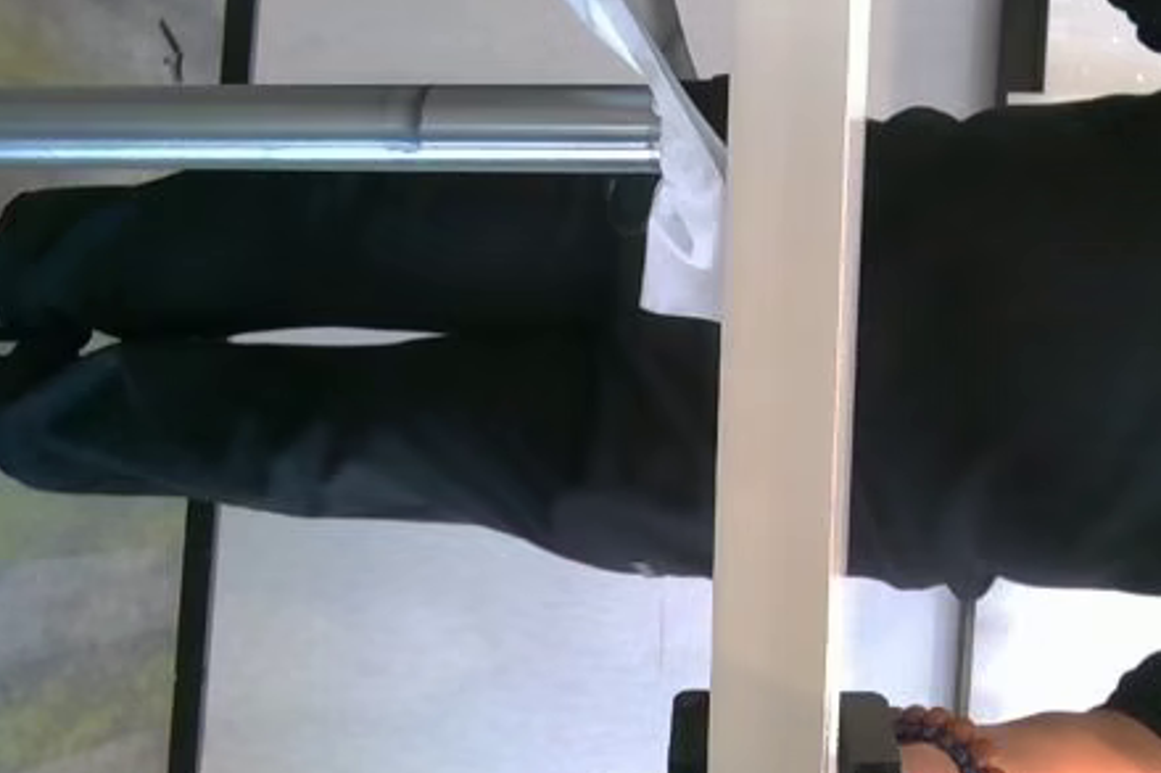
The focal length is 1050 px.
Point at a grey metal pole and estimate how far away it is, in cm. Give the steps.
Pixel: (175, 127)
Edge pixels: (263, 166), (264, 87)
Span in pixels = √((264 − 263)² + (166 − 87)²) = 79 px
Real span ≈ 2.6 cm
Distance = focal length × real span ÷ span in pixels = 1050 × 2.6 ÷ 79 = 34.6 cm
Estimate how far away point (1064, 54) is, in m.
1.216
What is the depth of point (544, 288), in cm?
75.7
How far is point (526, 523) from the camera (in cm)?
77.7
